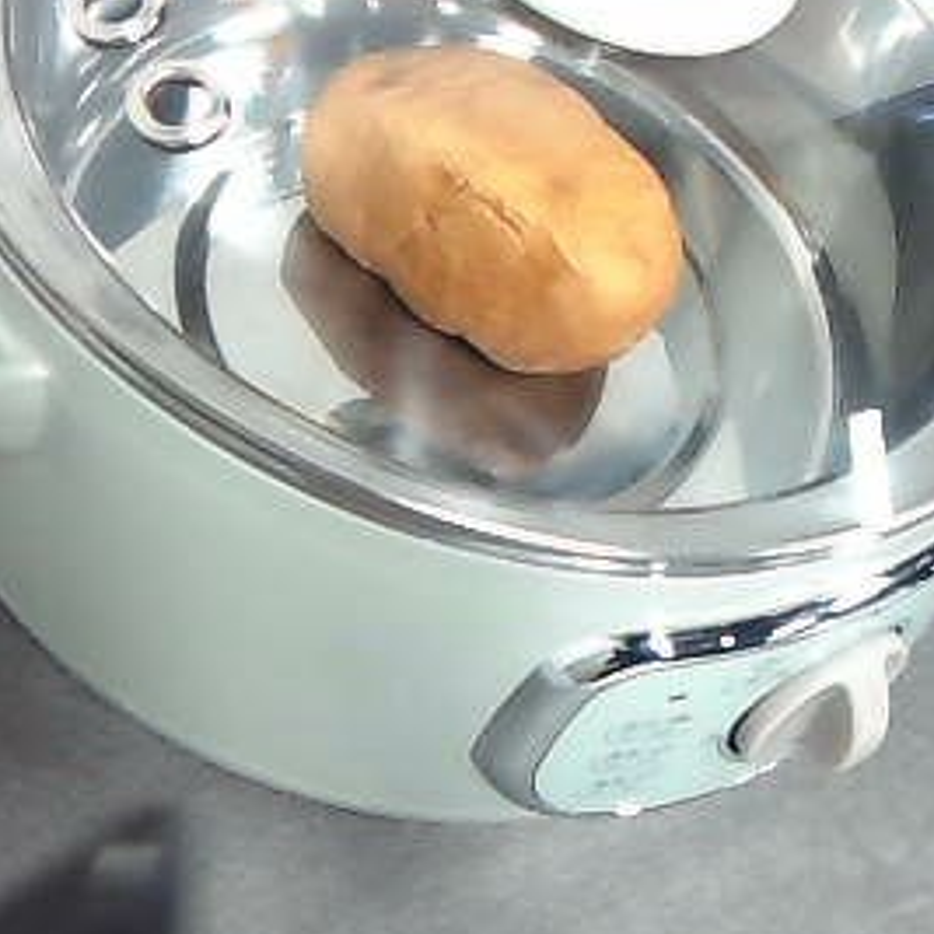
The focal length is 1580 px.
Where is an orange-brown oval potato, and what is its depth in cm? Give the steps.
Pixel: (463, 173)
Endpoints: (345, 67), (642, 333)
Size in pixels = √((642 - 345)² + (333 - 67)²) = 399 px
Physical size ≈ 9.0 cm
Depth = focal length · physical size / size in pixels = 1580 · 9.0 / 399 = 35.6 cm
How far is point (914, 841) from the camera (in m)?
0.404
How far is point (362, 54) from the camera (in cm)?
39.6
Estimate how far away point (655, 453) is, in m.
0.394
